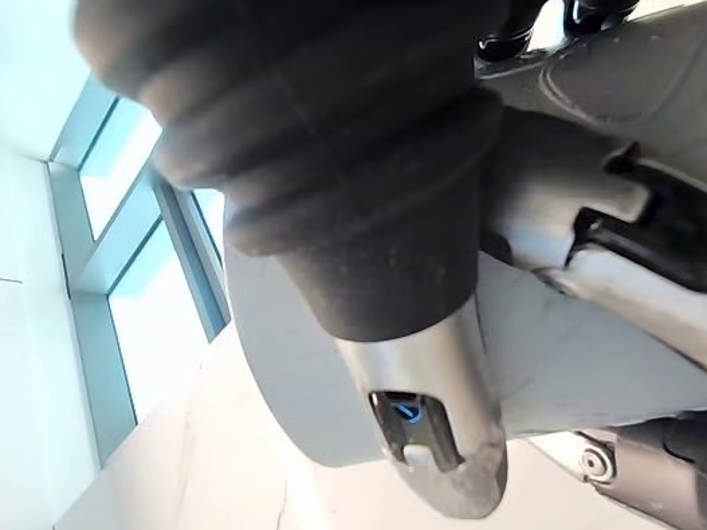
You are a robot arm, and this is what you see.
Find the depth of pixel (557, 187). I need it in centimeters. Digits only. 6.5
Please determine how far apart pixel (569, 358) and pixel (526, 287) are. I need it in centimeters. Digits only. 2.0
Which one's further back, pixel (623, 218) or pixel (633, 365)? pixel (633, 365)
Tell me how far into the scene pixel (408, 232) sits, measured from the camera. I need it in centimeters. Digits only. 6.2
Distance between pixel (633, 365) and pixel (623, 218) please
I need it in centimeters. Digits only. 3.9
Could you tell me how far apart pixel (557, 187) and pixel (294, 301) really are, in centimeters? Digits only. 5.7
